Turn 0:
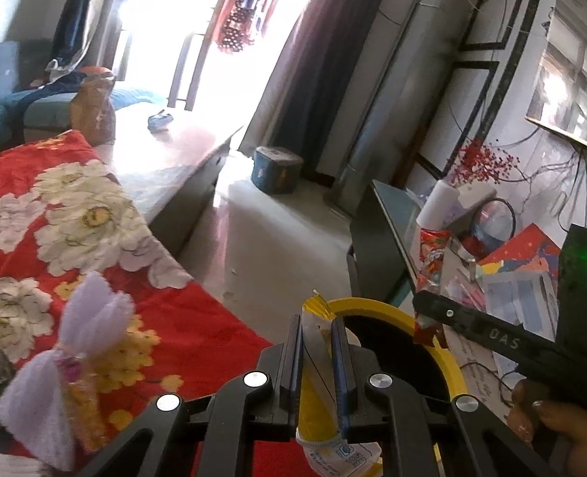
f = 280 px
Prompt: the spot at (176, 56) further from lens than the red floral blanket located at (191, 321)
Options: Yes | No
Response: Yes

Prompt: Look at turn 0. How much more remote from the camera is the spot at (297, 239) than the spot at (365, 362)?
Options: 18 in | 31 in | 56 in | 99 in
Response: 56 in

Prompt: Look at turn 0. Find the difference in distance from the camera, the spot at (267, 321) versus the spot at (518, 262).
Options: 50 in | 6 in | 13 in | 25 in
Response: 13 in

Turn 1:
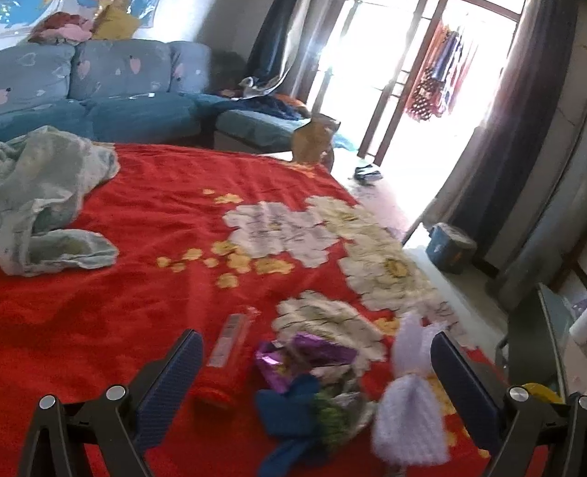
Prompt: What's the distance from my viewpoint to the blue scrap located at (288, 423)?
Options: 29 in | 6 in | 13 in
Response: 6 in

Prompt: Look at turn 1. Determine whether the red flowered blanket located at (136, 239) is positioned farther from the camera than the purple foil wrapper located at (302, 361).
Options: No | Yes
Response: Yes

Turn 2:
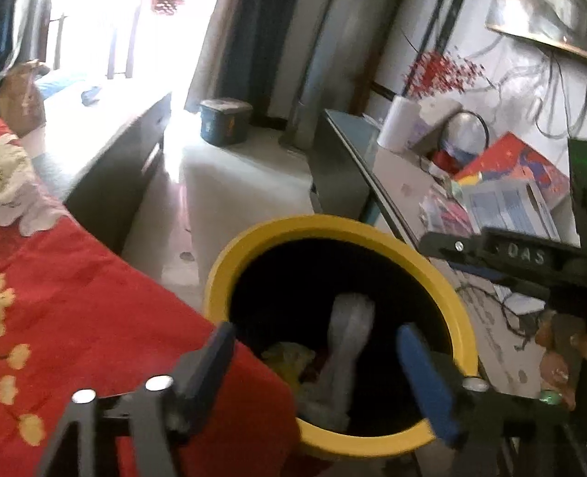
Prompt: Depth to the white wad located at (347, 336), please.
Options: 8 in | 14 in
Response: 14 in

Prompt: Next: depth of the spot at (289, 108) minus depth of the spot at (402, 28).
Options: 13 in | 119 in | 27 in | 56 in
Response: 27 in

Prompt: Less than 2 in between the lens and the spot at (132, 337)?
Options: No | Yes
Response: No

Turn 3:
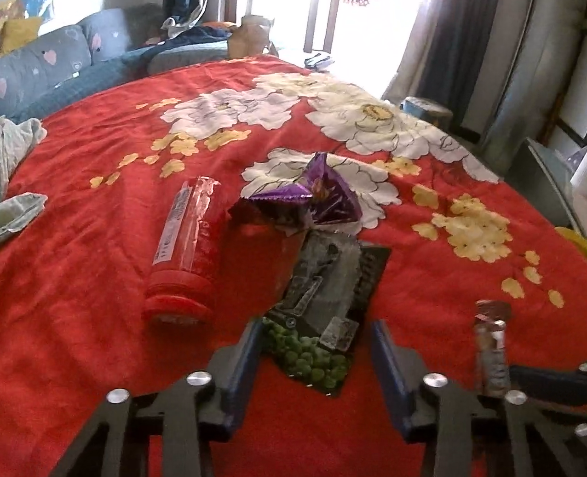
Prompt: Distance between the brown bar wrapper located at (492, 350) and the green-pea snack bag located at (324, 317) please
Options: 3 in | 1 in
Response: 3 in

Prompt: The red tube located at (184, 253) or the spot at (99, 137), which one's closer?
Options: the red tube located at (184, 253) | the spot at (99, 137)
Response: the red tube located at (184, 253)

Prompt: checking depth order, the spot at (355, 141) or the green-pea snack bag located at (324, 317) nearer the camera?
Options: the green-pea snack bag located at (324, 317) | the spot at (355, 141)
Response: the green-pea snack bag located at (324, 317)

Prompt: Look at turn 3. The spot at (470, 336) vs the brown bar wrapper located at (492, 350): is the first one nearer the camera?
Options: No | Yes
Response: No

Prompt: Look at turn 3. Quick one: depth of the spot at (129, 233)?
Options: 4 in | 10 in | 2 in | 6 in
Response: 6 in

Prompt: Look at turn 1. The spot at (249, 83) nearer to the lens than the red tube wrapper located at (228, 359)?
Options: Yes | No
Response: No

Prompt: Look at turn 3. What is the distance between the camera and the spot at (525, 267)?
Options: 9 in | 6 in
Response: 6 in

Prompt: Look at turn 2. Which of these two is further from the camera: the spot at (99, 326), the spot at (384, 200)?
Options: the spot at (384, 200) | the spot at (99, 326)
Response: the spot at (384, 200)

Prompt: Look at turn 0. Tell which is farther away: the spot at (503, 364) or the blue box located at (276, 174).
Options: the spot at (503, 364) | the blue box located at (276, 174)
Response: the blue box located at (276, 174)

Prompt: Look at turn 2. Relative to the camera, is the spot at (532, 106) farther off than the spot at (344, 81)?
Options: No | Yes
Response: No

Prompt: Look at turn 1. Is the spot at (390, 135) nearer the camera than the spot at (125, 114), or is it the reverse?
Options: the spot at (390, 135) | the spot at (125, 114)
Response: the spot at (125, 114)

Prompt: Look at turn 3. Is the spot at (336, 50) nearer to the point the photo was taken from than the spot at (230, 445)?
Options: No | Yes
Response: No

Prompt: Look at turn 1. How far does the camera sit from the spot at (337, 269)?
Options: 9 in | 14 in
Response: 14 in

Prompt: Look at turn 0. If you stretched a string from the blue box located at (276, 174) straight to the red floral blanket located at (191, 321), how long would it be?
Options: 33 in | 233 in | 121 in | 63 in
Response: 63 in

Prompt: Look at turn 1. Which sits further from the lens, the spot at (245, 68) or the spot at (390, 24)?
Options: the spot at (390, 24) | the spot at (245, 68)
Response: the spot at (245, 68)

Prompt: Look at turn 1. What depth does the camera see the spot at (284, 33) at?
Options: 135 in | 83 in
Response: 83 in

